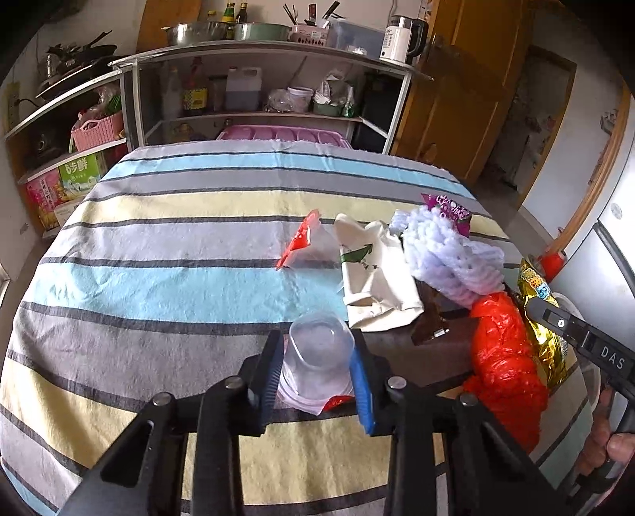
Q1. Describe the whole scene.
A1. A gripper reaches over a cloth-covered table in a cluttered room, with a clear plastic container close to its jaws. Crumpled wrappers, a pale lavender bundle and other soft items lie on the right side of the table. Behind it are shelves of kitchen items and an open door.

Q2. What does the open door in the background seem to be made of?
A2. It seems to be made of brown wood.

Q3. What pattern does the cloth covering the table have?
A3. Multicoloured stripes

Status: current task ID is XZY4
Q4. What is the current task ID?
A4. XZY4

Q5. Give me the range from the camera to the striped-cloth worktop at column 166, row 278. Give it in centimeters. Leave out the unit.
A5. 14.8

